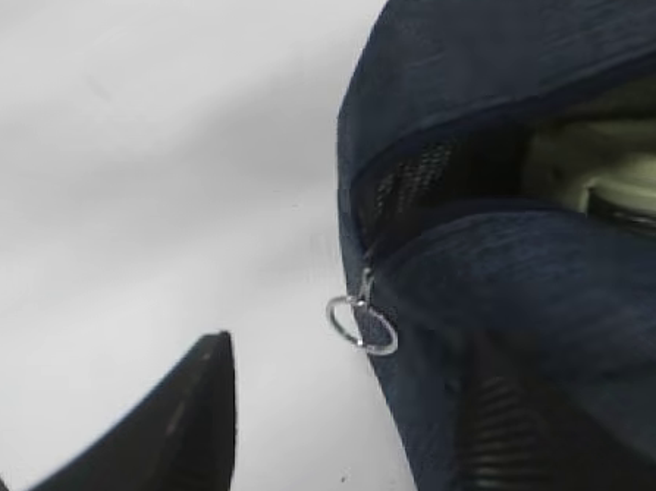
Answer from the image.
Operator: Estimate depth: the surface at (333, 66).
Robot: I'd say 0.456m.
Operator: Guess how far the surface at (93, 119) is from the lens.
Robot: 0.443m or so.
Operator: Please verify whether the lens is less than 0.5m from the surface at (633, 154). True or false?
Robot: true
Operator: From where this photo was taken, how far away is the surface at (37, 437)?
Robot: Somewhere near 0.308m.
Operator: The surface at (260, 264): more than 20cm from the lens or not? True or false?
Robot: true
